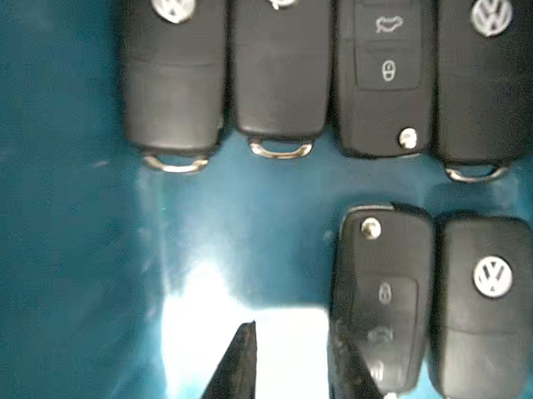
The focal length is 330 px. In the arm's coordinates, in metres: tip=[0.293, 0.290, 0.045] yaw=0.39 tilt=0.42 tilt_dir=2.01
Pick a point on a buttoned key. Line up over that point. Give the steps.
Buttoned key: pixel (392, 278)
Spot straight below the gripper: (306, 303)
Gap right in the picture ≈ 0.026 m
Gap up in the picture ≈ 0.015 m
Picture right, in the arm's axes = (cos(yaw), sin(yaw)) = (cos(0.39), sin(0.39)) = (0.925, 0.380)
Picture up, in the arm's axes = (-sin(yaw), cos(yaw)) = (-0.380, 0.925)
Move = gap right * picture right + gap up * picture up = 0.026 * (0.925, 0.380) + 0.015 * (-0.380, 0.925) = (0.018, 0.024) m
Target = tip + move = (0.293, 0.290) + (0.018, 0.024) = (0.311, 0.314) m
Distance to move = sqrt(0.018^2 + 0.024^2) = 0.030 m
Lined up to begin with (within 0.02 m)? 0.030 >= 0.02, so no
